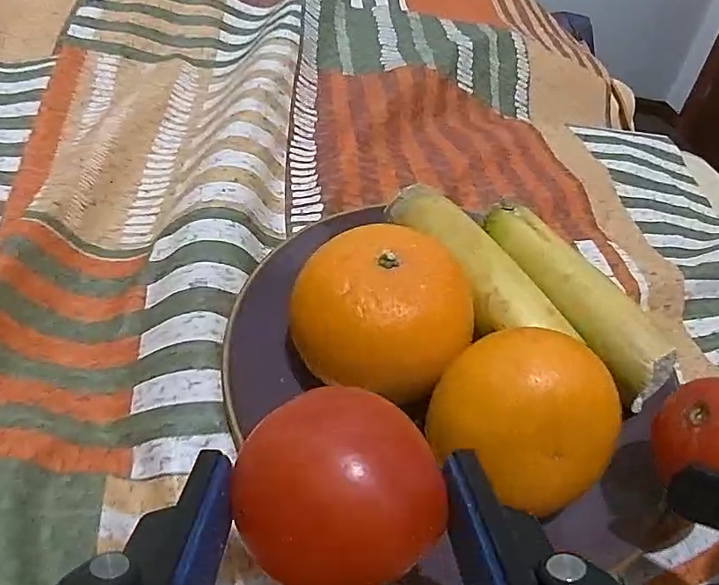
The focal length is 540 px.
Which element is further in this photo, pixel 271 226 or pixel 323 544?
pixel 271 226

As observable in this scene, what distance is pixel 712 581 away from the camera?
0.517 feet

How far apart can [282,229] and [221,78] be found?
0.161 m

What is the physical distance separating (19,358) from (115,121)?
156mm

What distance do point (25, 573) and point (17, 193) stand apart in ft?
0.674

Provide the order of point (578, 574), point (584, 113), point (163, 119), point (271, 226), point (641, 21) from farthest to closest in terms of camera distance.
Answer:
point (641, 21) > point (584, 113) > point (163, 119) > point (271, 226) > point (578, 574)

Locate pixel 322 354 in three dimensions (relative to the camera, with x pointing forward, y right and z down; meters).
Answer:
(0.177, -0.012, 0.020)

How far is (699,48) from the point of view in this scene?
173.2cm

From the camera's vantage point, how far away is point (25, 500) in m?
0.146

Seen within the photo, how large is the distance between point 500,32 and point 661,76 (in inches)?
75.41

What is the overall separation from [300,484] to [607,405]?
10.5cm

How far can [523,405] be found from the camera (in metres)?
0.147

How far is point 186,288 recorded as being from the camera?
20.6cm

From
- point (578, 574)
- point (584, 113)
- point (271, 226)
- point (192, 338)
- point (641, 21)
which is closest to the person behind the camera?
point (578, 574)

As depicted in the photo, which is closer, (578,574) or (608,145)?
(578,574)

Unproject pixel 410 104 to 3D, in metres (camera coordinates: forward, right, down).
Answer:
(0.351, 0.035, -0.128)

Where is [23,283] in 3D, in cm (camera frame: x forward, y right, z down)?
(19.4, -14.0, -0.6)

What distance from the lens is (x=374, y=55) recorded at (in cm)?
39.8

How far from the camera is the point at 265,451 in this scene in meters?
0.106

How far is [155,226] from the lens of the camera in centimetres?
25.0

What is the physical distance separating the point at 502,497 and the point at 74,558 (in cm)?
13.7

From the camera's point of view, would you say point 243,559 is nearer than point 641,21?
Yes

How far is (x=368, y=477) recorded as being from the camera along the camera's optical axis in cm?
9.9
